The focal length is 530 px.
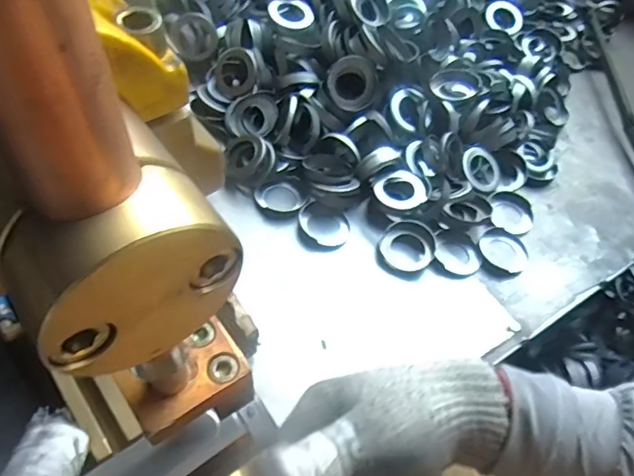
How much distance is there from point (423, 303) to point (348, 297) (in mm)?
74

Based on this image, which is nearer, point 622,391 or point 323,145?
point 622,391

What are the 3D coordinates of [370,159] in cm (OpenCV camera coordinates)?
(5.6, -8.2, 55.1)

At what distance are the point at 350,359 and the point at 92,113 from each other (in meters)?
0.379

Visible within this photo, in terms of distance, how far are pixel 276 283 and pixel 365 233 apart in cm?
11.8

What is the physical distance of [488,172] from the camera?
610mm

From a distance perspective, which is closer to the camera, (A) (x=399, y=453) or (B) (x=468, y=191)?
(A) (x=399, y=453)

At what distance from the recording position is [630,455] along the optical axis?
12.14 inches

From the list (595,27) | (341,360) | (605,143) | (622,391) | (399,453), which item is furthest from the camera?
(595,27)

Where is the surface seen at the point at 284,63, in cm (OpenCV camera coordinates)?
(-3.6, -19.5, 58.8)

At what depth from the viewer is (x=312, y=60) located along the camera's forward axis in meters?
0.582

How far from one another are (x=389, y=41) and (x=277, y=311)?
13.18 inches

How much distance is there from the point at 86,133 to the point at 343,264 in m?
0.427

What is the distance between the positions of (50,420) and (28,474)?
1.38 inches

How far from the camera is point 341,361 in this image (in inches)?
17.63

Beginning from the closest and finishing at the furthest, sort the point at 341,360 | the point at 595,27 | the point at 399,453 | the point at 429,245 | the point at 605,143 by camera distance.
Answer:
the point at 399,453 < the point at 341,360 < the point at 429,245 < the point at 605,143 < the point at 595,27

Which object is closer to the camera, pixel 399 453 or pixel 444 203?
pixel 399 453

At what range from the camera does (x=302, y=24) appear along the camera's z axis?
599 millimetres

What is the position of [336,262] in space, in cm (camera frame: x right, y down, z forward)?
(1.9, 2.4, 52.0)

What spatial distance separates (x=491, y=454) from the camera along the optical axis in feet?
1.066

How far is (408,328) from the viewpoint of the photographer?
1.596 ft

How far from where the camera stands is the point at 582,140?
671mm

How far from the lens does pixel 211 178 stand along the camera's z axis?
0.187 m
